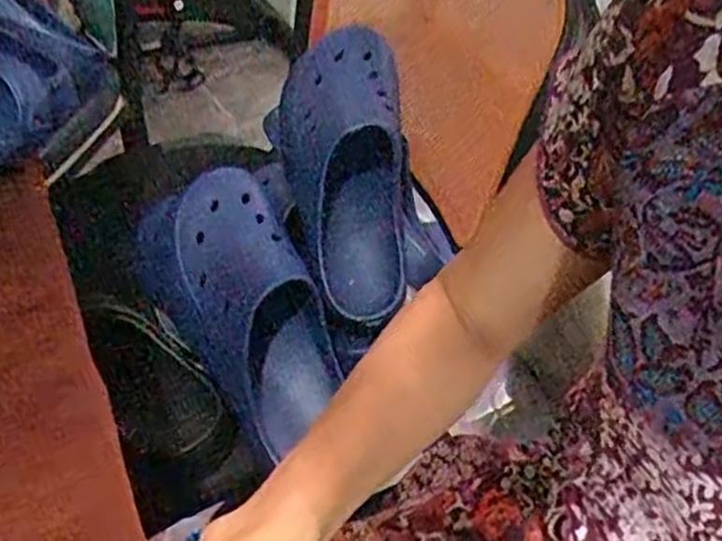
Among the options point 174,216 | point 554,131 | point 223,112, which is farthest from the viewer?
point 223,112

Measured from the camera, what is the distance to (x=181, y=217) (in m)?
0.680

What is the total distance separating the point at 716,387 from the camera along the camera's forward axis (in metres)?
0.276

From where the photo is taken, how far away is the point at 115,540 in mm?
635

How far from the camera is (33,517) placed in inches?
23.64

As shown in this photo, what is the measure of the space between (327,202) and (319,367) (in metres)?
0.155

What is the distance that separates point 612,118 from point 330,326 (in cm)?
43.6

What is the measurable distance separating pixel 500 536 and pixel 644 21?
29.6cm

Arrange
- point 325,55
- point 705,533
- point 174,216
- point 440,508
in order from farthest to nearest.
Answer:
point 325,55 > point 174,216 > point 440,508 > point 705,533

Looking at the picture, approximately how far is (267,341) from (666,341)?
0.452 metres

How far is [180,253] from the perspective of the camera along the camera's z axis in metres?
0.680

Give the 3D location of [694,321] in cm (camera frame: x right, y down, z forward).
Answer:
(12.4, 1.9, 28.0)

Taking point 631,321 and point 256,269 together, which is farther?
point 256,269

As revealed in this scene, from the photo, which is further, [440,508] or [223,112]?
[223,112]

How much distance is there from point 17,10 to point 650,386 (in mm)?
808

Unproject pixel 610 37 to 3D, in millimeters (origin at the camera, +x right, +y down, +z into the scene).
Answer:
(100, -93, 301)

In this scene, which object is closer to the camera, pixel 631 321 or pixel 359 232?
pixel 631 321

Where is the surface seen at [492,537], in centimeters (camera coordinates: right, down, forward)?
(7.7, 15.7, 44.1)

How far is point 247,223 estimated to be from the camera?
697 millimetres

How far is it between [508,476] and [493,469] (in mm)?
20

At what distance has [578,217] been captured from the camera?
0.350m

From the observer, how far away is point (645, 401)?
0.303 m

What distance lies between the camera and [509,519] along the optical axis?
0.446 m
